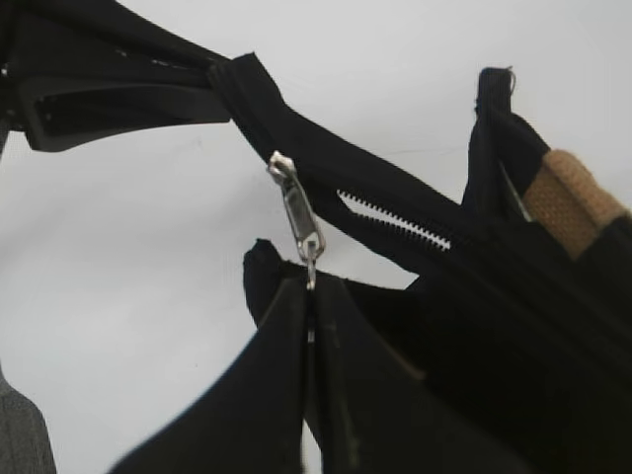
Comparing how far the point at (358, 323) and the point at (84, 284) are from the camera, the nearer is the point at (358, 323).
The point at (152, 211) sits 40.4 cm from the camera.
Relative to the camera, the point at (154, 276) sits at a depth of 37.1 cm.
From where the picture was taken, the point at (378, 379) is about 7.7 cm away.
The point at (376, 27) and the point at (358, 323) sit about 39.5 cm from each other.
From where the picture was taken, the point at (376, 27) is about 43.7 cm away.
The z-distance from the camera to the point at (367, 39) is 43.3 cm.
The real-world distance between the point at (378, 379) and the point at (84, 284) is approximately 36.5 cm.
